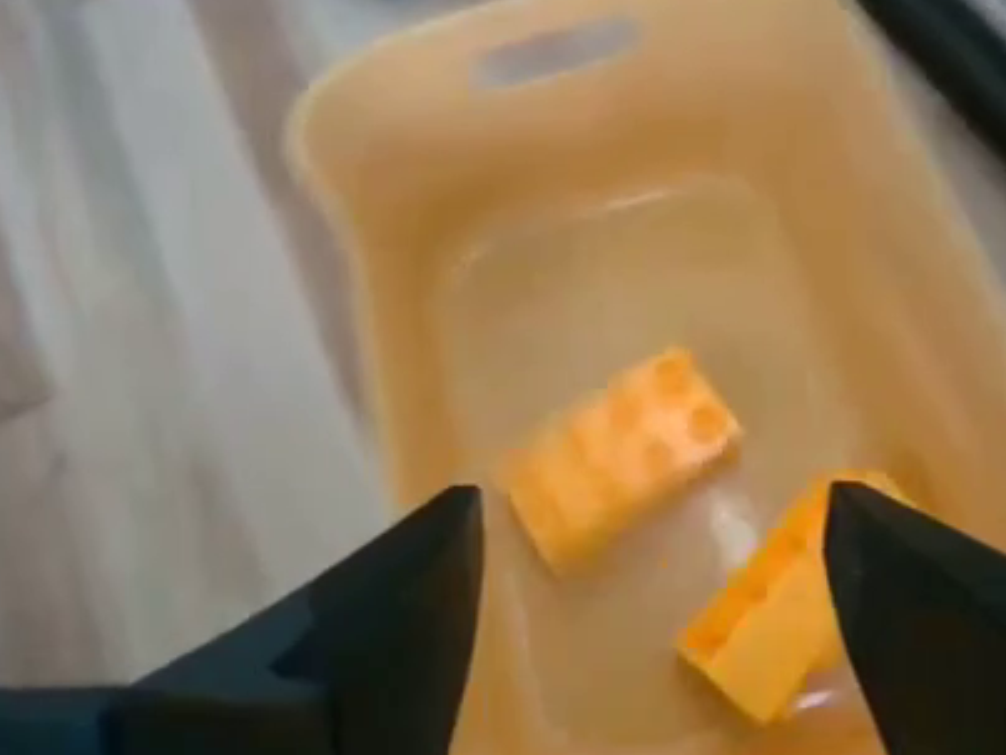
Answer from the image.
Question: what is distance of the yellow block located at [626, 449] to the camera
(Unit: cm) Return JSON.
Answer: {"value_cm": 22.0}

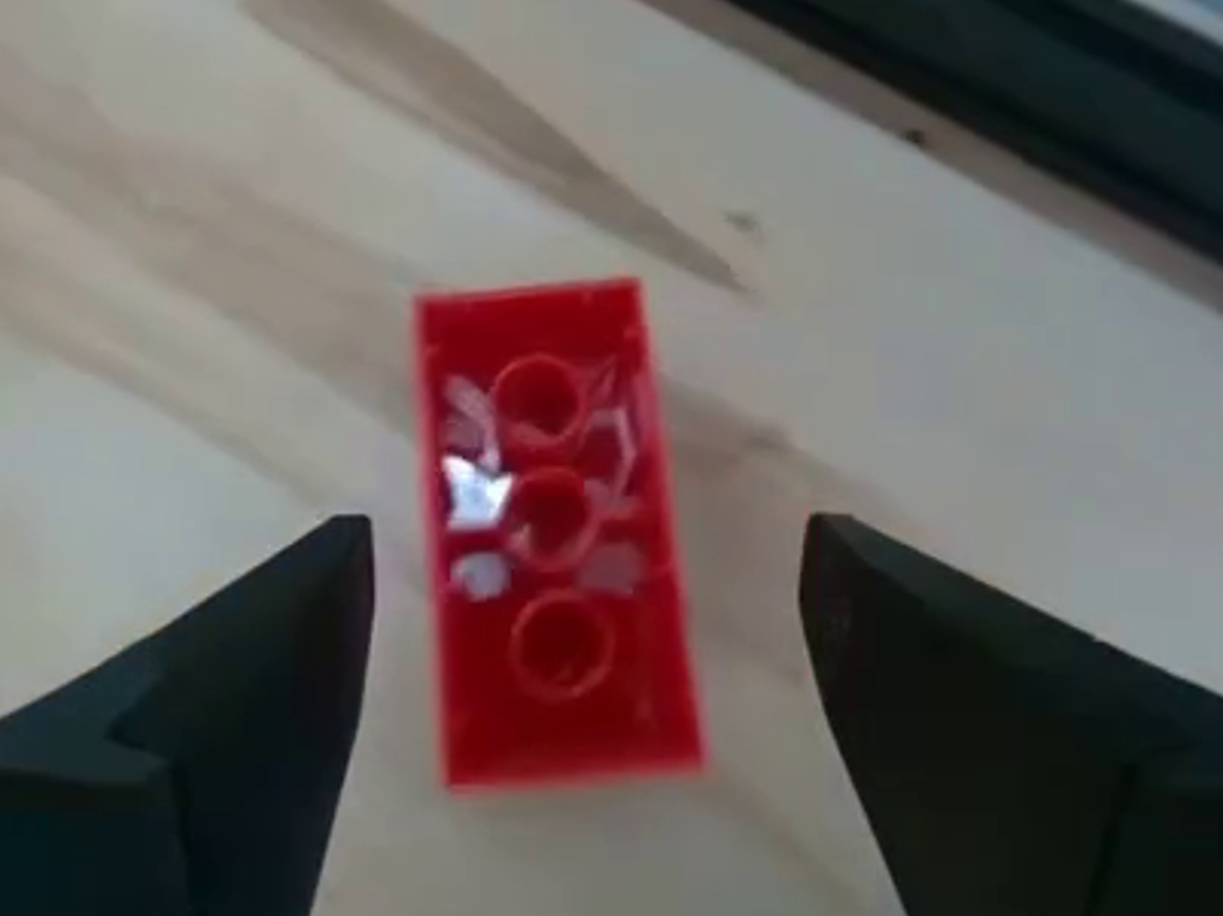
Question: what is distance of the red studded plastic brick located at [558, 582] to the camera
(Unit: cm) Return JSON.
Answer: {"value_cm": 12.6}

